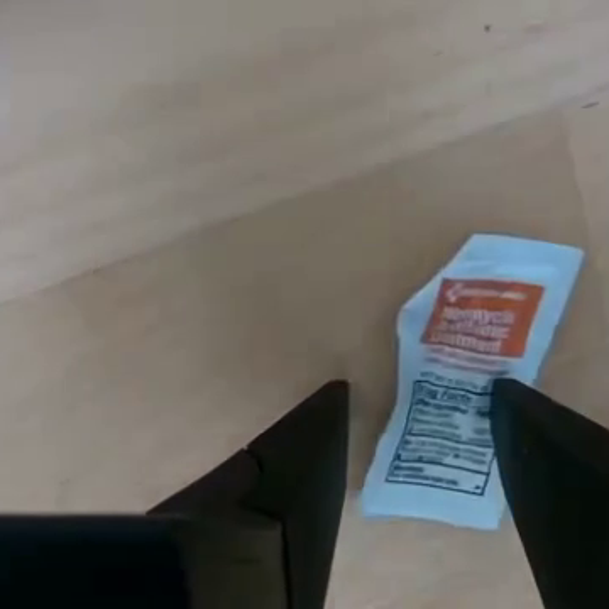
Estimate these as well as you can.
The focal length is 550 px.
Before I do anything, I need to know how wide the orange-red label is. Answer in mm. No need to be exact.

About 19 mm

